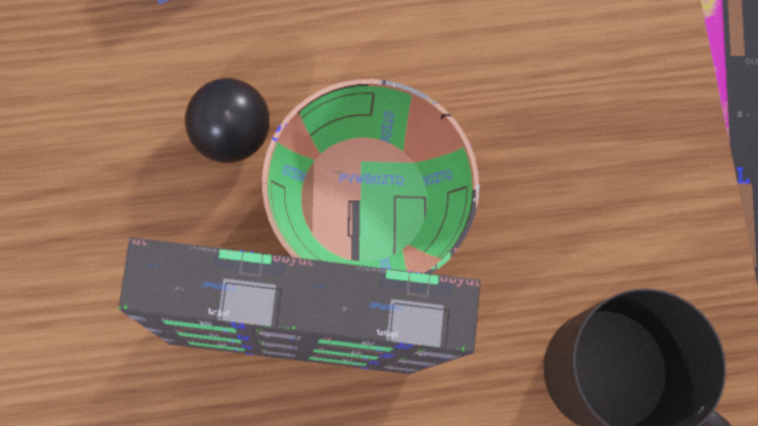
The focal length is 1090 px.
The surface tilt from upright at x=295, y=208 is 33 degrees.
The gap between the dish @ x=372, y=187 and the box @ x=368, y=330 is 1.2 centimetres.
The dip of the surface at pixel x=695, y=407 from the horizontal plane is 88 degrees.
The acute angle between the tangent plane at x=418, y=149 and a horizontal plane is 59 degrees.
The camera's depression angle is 78 degrees.
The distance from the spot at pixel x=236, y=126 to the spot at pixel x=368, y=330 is 24.7 centimetres.
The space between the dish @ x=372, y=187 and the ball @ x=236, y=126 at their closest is 1.2 centimetres.
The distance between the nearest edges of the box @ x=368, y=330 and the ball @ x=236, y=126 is 8.9 centimetres.
